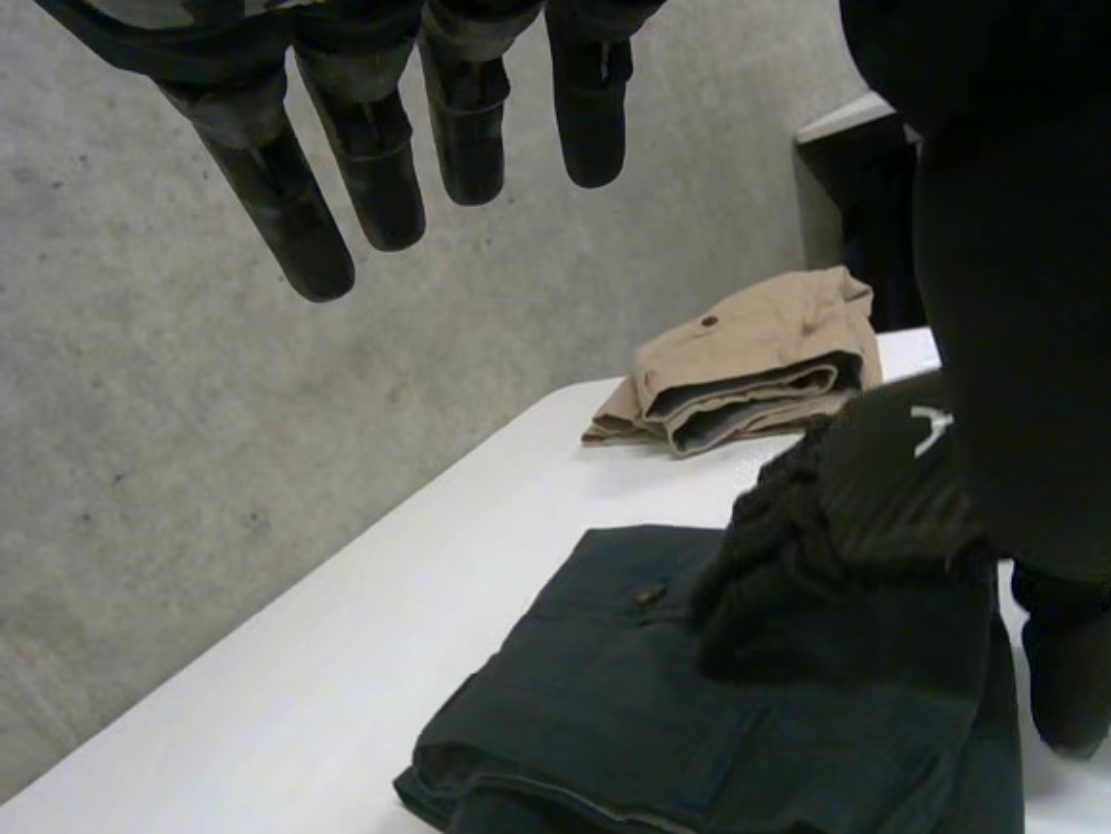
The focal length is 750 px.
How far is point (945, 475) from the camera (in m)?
0.231
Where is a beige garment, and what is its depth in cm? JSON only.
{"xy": [746, 366], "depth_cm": 61.7}
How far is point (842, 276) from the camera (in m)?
0.711
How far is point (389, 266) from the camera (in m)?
0.834
